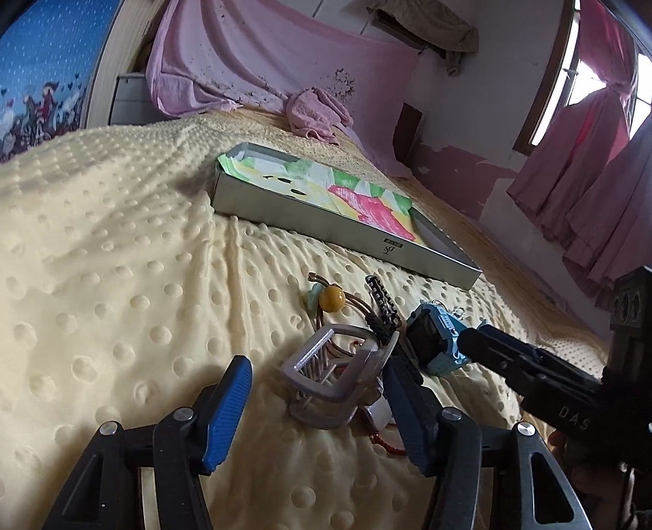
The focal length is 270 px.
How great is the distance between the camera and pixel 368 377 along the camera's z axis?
0.12 meters

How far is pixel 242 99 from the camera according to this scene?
1080 millimetres

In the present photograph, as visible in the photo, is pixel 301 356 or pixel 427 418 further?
pixel 301 356

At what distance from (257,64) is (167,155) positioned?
1.37 m

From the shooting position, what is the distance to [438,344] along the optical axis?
17.7 centimetres

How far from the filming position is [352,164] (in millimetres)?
897

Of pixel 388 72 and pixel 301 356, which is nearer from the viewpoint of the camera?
pixel 301 356

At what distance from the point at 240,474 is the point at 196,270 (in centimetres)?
11.4

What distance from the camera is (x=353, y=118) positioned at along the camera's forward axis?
5.244 feet

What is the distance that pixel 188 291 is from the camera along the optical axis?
134 millimetres

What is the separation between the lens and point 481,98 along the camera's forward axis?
1.26 metres

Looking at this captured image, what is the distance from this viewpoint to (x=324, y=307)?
0.18 metres

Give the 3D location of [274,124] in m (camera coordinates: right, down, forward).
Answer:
(-0.234, -0.668, 1.145)

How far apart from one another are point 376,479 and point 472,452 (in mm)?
70

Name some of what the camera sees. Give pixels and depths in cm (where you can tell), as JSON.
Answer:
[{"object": "cream dotted blanket", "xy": [101, 231], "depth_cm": 12.5}, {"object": "yellow-bead hair tie", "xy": [331, 299]}, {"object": "black chain", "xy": [383, 298]}]

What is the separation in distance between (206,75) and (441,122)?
150.4 cm

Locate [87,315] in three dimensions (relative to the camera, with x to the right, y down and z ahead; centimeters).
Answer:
(-10.3, 1.9, 8.2)

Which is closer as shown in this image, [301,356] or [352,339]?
[301,356]
